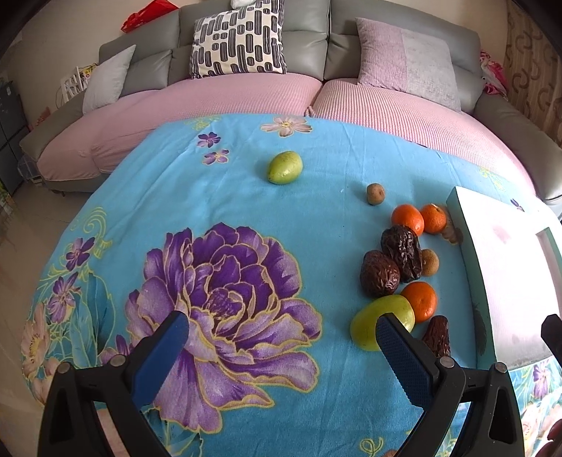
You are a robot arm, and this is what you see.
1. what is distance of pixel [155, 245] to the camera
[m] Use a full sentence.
The distance between the lens and pixel [155, 245] is 0.213 meters.
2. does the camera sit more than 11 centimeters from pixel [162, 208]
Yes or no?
Yes
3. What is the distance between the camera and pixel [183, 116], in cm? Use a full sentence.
Along the camera's viewing axis, pixel [183, 116] is 49.7 centimeters out.
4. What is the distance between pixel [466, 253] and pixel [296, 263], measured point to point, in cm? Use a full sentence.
The distance from pixel [466, 253] to pixel [296, 263] is 19.5 centimeters.
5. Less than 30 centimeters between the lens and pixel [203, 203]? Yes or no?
Yes
